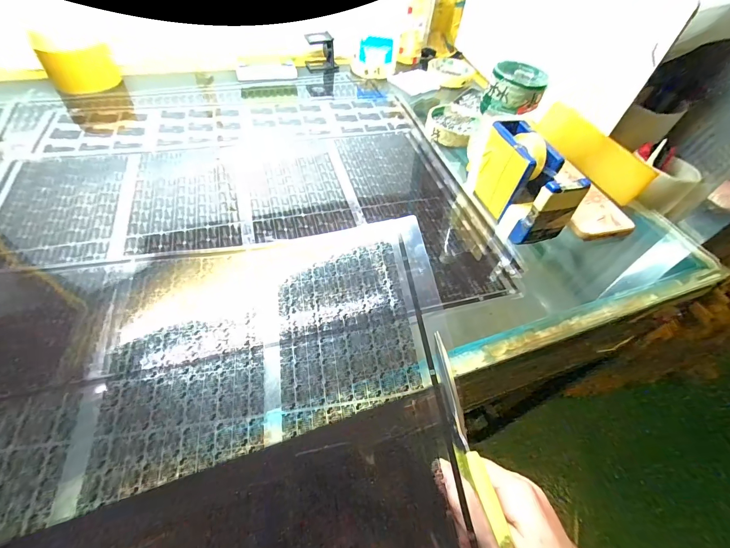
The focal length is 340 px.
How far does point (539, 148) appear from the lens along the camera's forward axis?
1.124ft

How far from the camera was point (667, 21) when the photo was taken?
376 millimetres

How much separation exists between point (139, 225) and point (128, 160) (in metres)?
0.120

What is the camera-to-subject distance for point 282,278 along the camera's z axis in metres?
0.299

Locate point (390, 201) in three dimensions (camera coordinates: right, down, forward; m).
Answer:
(0.030, -0.084, 0.395)

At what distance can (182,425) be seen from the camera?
0.232 m

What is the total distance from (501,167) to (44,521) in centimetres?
45.5

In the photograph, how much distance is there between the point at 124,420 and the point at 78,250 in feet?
0.580

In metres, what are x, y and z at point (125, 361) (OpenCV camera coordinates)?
(-0.176, 0.064, 0.249)

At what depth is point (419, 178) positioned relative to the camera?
1.400ft

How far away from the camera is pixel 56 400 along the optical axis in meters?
0.229

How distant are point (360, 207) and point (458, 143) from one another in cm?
20.4

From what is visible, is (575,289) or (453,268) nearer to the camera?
(453,268)

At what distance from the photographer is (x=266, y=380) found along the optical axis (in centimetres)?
25.4

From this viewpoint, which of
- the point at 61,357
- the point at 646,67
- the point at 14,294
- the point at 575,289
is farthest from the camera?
the point at 575,289

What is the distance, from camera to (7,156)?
0.388m

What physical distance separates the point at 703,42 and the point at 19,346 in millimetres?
774

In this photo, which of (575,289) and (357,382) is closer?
(357,382)

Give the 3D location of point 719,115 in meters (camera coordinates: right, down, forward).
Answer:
(0.473, -0.211, 0.452)

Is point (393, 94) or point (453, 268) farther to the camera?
point (393, 94)

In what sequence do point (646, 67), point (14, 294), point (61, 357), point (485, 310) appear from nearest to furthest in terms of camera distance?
point (61, 357), point (14, 294), point (646, 67), point (485, 310)

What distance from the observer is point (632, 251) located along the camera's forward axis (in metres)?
0.596

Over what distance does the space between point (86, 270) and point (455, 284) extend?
13.00 inches
